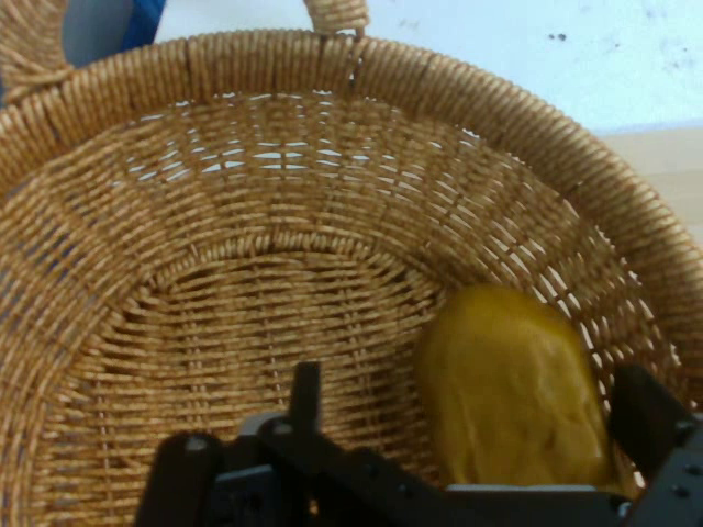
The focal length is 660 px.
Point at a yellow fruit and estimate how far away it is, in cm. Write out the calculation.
Location: (511, 400)
Edges: (430, 432), (591, 373)
Apparent span = √((591 − 430)² + (432 − 373)²) = 171 px
Actual span ≈ 4.9 cm
Depth = focal length × actual span ÷ apparent span = 660 × 4.9 ÷ 171 = 18.9 cm
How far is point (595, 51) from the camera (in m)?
0.31
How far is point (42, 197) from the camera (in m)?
0.22
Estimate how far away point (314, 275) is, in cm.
25.9
